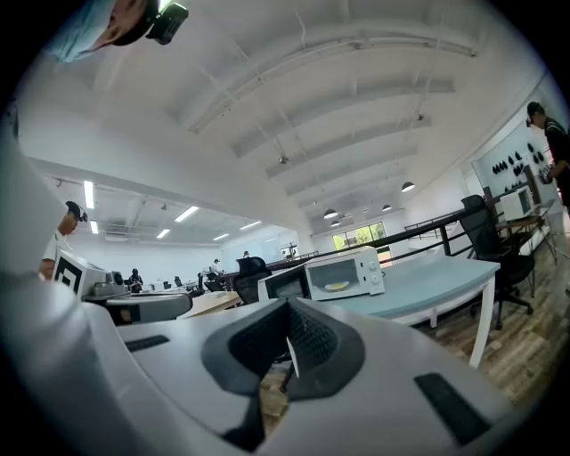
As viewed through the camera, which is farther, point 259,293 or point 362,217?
point 362,217

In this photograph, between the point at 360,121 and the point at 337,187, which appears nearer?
the point at 360,121

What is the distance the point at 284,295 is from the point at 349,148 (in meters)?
4.313

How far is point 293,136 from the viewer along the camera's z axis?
2769 millimetres

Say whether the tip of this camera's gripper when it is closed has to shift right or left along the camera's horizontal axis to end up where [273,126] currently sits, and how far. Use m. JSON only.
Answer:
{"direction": "left", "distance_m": 0.261}

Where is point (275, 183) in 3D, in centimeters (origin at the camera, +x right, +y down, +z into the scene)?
(-37.4, -158.8, 436.5)

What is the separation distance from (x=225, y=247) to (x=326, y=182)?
480.3cm

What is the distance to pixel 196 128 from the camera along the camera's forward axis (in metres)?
1.718

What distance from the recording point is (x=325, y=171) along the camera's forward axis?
4292mm

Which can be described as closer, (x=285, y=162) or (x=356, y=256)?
(x=356, y=256)

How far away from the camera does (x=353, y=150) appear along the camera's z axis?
3.505 meters

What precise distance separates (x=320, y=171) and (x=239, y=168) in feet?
8.844

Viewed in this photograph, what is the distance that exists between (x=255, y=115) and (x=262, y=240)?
426.3 centimetres

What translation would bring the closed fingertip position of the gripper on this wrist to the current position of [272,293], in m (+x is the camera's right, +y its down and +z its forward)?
(-0.050, 0.209, 0.418)

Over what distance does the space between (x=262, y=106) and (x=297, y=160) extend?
189.1cm

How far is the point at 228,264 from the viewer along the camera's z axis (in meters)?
5.077

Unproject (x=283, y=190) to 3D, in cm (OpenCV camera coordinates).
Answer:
(-11.5, -147.5, 482.2)

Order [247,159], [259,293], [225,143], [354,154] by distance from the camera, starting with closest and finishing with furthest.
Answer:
[259,293] → [225,143] → [247,159] → [354,154]

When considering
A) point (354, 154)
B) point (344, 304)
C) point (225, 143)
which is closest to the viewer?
point (344, 304)

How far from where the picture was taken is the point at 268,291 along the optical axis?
505 mm

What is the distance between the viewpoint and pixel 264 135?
2.563 m

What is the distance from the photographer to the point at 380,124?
2.618 metres

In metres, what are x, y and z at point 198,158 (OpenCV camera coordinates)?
(-1.515, -1.220, 1.897)

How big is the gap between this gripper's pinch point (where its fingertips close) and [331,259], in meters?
0.703

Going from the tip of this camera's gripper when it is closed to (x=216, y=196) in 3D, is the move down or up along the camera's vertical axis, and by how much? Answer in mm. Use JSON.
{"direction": "up", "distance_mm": 662}

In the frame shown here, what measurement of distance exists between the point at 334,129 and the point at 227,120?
247.2 cm

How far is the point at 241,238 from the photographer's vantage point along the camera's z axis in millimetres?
5522
